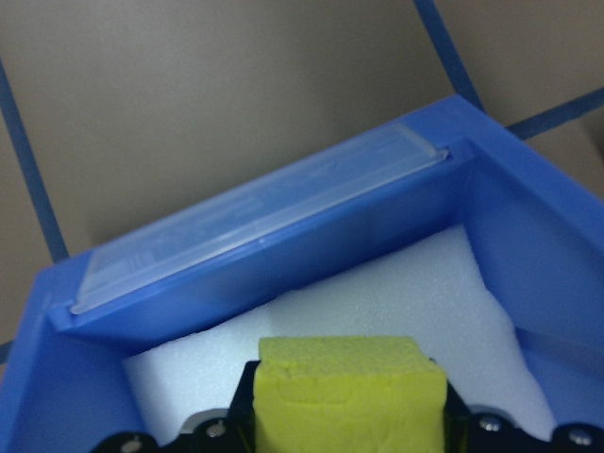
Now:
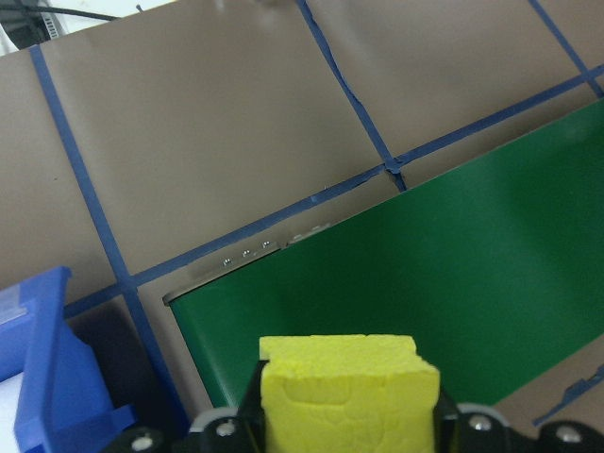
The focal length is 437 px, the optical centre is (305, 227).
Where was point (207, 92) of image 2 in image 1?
out of view
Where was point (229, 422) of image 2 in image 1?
on the gripper
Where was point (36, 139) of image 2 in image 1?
out of view
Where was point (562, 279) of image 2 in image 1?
out of view
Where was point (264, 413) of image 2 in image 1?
on the gripper
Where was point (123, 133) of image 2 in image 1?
out of view
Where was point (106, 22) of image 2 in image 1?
out of view
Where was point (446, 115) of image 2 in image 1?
out of view
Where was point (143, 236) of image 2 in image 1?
[508, 79]
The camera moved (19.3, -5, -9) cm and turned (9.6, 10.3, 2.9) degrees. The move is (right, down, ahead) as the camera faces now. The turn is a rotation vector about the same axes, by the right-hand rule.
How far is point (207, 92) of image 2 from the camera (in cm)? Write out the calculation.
Match in image 1: out of view, so can't triangulate
Estimated depth ~ 39.3 cm
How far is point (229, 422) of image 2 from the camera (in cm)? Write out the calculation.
Match in image 1: it moves with the camera, so can't triangulate
Estimated depth ~ 11.2 cm
